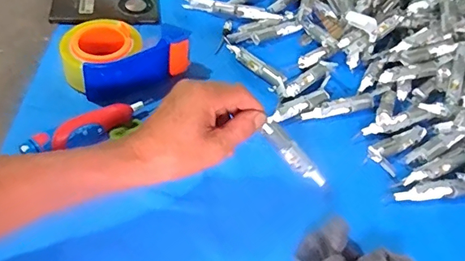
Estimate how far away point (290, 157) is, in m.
0.470
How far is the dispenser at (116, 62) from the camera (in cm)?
61.0
